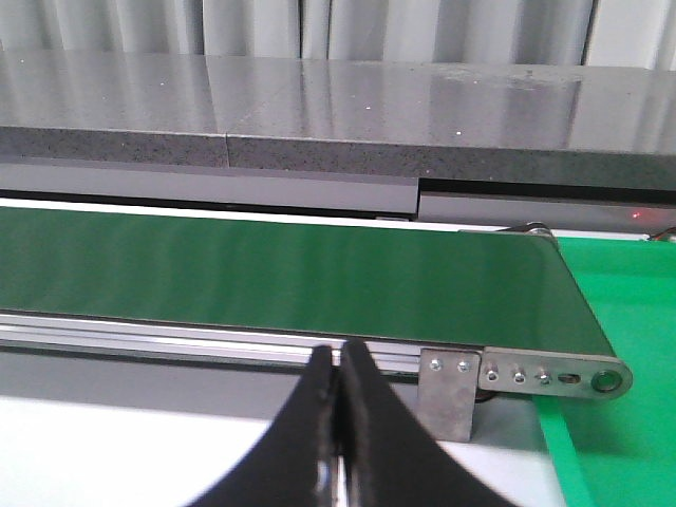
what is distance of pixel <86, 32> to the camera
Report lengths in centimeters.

123.3 centimeters

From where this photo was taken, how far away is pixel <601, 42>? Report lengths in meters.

1.074 meters

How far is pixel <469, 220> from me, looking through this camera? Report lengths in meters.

0.613 meters

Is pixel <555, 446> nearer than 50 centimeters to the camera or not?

Yes

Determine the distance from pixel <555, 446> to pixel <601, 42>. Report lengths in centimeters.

103.3 centimeters

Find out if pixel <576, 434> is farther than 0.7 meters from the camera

No

